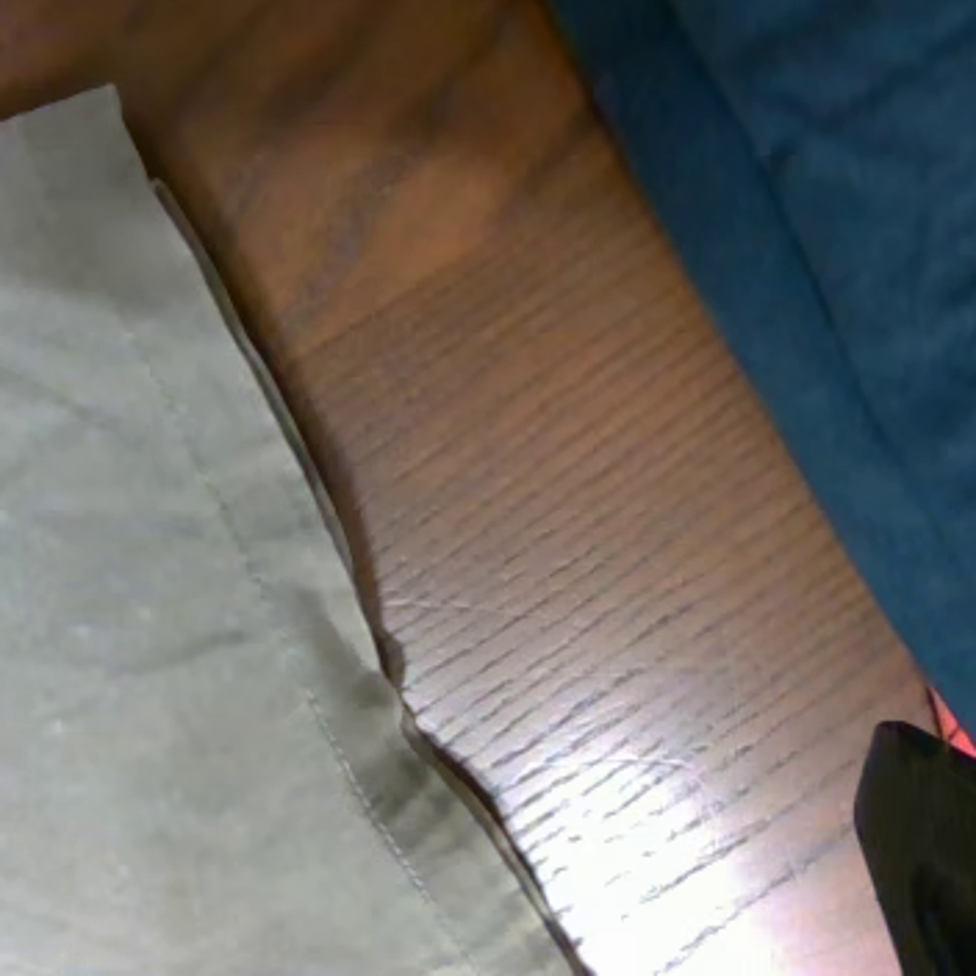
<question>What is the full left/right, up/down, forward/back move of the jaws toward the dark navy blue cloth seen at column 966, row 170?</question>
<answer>10.0 cm right / 5.4 cm up / 9.7 cm forward</answer>
